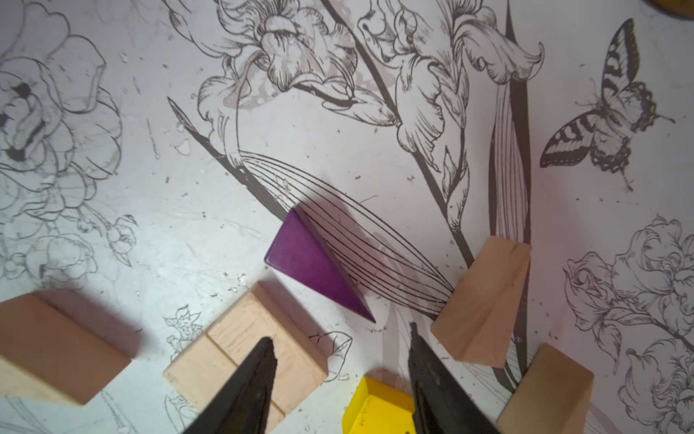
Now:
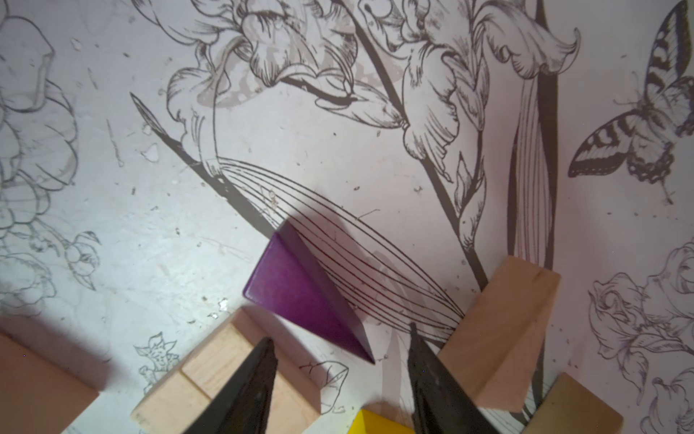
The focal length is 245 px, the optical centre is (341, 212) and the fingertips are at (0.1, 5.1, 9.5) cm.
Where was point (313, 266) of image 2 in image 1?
[322, 242]
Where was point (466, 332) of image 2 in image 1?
[454, 303]
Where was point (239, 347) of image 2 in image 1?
[258, 313]
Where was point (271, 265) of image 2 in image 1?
[288, 235]
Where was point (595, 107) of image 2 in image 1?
[560, 108]
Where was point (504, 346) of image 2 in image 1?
[485, 309]
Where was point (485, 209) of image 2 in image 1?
[469, 195]
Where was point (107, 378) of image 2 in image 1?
[139, 347]
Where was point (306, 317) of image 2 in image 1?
[318, 280]
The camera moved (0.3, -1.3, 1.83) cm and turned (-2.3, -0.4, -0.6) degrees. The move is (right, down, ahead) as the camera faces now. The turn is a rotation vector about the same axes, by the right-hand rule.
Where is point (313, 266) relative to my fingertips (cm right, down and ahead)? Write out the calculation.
Match in image 1: (322, 242)
Lens distortion: small
With the camera's turn undone = (322, 242) rotated by (2.3, 0.4, 0.6) degrees = (324, 232)
Parallax in y = 232 - 266 = -34 px
Pixels from centre = 232 - 212 = 20 px
Depth = (focal length * move down - pixels from centre * move ahead) / parallax = (245 * (-1.3) - 20 * 1.83) / (-34) = (-318.5 - 36.6) / (-34) = -355.1 / (-34) = 10.4 cm
Right of the camera ~ -1.2 cm
Down from the camera ~ 2.1 cm
From the fingertips = (right, down, depth) - fingertips = (-1.2, 2.1, 10.4) - (0.1, 5.1, 9.5) = (-1.3, -3.0, 0.9) cm
If I closed now, would that point be between the fingertips? no
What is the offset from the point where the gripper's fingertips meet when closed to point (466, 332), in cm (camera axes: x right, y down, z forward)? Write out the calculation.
Match in image 1: (454, 303)
Lens distortion: small
With the camera's turn undone = (454, 303) rotated by (2.3, 0.4, 0.6) degrees = (454, 293)
Parallax in y = 293 - 332 = -39 px
Pixels from centre = 293 - 212 = 81 px
Depth = (focal length * move down - pixels from centre * move ahead) / parallax = (245 * (-1.3) - 81 * 1.83) / (-39) = (-318.5 - 148.23) / (-39) = -466.73 / (-39) = 12.0 cm
Right of the camera ~ 6.2 cm
Down from the camera ~ 5.5 cm
From the fingertips = (right, down, depth) - fingertips = (6.2, 5.5, 12.0) - (0.1, 5.1, 9.5) = (6.1, 0.4, 2.5) cm
If I closed now, would that point be between the fingertips? no
